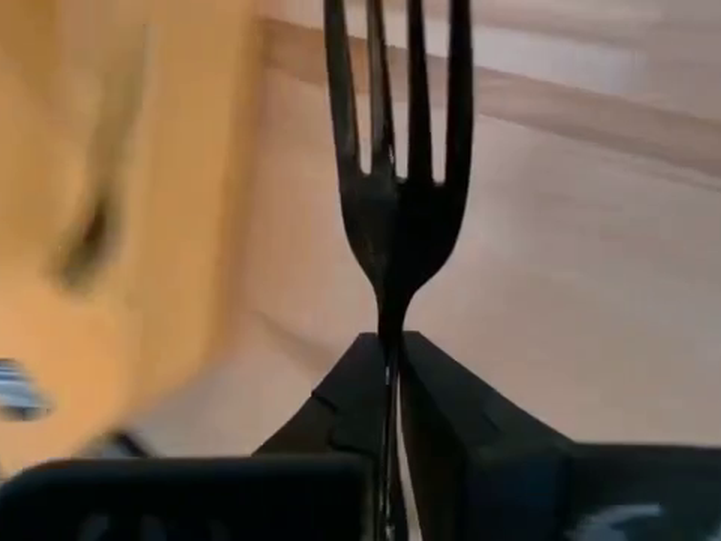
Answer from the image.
What depth would a depth sensor at the camera report for the dark fork at column 401, row 214 in cm? Answer: 10.2
how far between the dark fork at column 401, row 214 and the spot at column 382, row 376
(in cm) Answer: 3.6
is the camera less than 10 centimeters away from the spot at column 224, row 355 Answer: No
Is the spot at column 247, row 175 nearer the camera than the spot at column 134, row 175, or is it the reverse? Answer: spot at column 134, row 175
What's the distance from my viewpoint to the spot at column 382, row 376 in cm? Answer: 8.2
Please verify whether the lens is less than 10 centimeters from the spot at column 241, row 110. Answer: No
